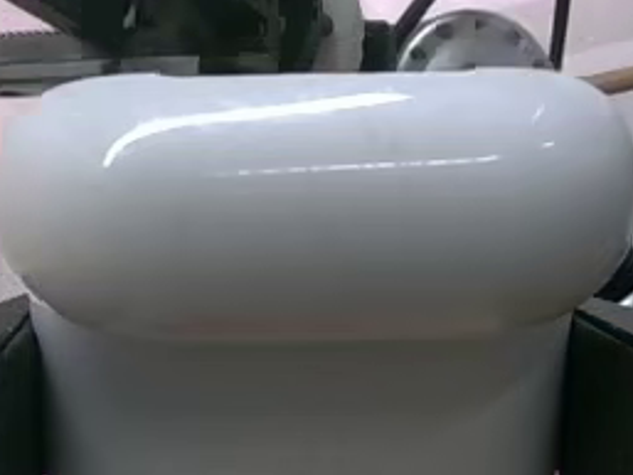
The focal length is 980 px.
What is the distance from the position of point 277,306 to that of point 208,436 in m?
0.018

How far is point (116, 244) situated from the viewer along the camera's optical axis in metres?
0.073

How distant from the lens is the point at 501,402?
8.8 cm

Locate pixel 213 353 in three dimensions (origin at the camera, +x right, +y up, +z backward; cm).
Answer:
(-0.9, -1.0, -8.5)

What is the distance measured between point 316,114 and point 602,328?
0.033m

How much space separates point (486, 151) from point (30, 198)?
0.113ft

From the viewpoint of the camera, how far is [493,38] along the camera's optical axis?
34.8 centimetres

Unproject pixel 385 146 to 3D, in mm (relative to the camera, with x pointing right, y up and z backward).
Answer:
(5, 7, -74)

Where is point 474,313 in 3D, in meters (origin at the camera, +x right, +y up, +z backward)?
(0.012, -0.006, -0.078)

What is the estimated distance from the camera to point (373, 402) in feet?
0.288

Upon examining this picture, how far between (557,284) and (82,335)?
0.040 meters

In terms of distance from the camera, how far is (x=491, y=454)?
0.090 metres

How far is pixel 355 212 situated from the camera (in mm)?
74

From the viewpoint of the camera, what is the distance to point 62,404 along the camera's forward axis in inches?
3.44

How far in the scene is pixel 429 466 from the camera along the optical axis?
0.090 meters

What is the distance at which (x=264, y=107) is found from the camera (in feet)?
0.249
